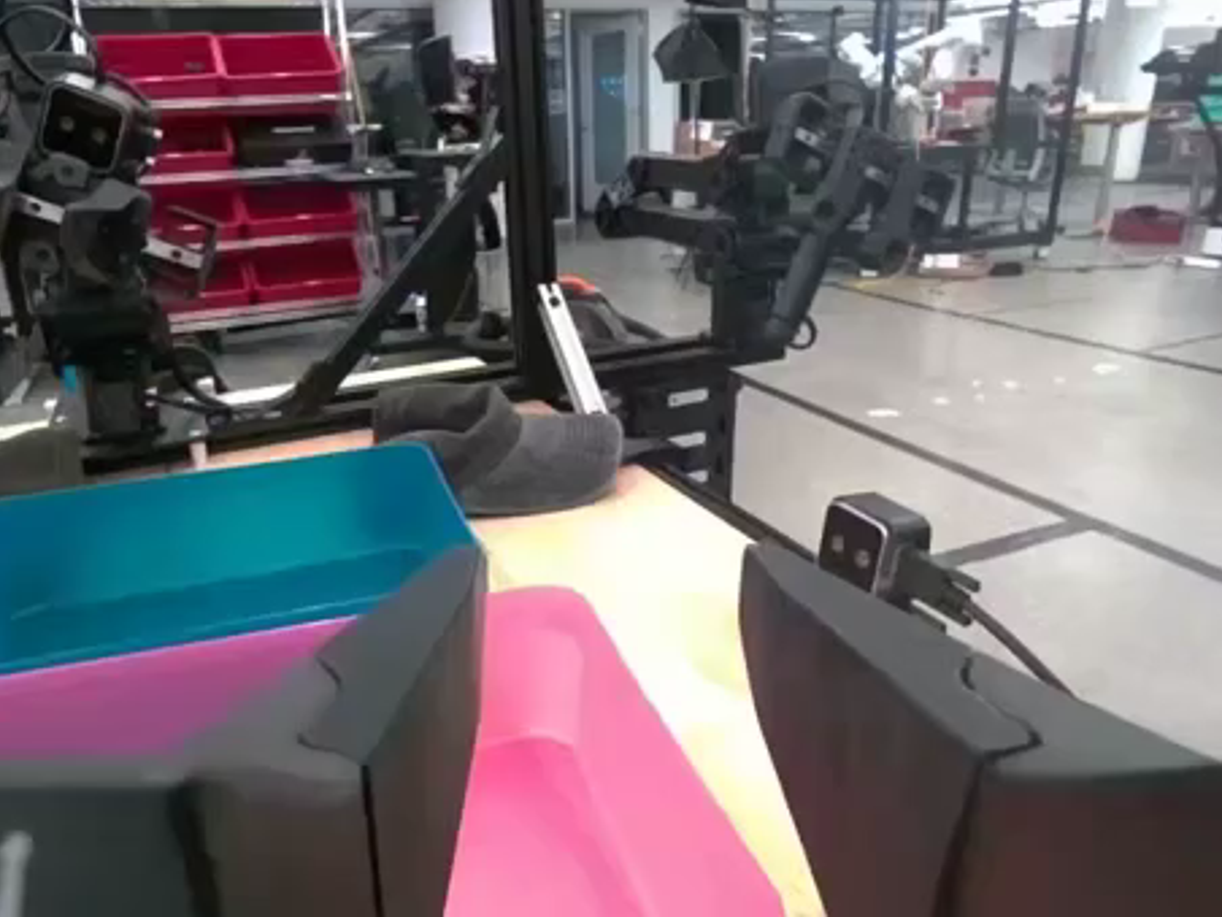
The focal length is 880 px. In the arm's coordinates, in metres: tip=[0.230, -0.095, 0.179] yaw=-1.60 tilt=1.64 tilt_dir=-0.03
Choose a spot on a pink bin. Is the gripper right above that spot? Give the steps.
Pink bin: at (598, 837)
Where the gripper would land: below the image
Offset right in the image: about 0.006 m
Offset up in the image: about 0.170 m
Image right, in the arm's axes = (cos(yaw), sin(yaw)) = (cos(-1.60), sin(-1.60)) = (-0.029, -1.000)
Image up, in the arm's axes = (-sin(yaw), cos(yaw)) = (1.000, -0.029)
Move = offset right * image right + offset up * image up = 0.006 * (-0.029, -1.000) + 0.170 * (1.000, -0.029) = (0.170, -0.011) m
Goal = tip + move = (0.230, -0.095) + (0.170, -0.011) = (0.400, -0.106) m
Distance to move = sqrt(0.170^2 + (-0.011)^2) = 0.170 m
Lined up (within 0.02 m)? 0.170 >= 0.02, so no
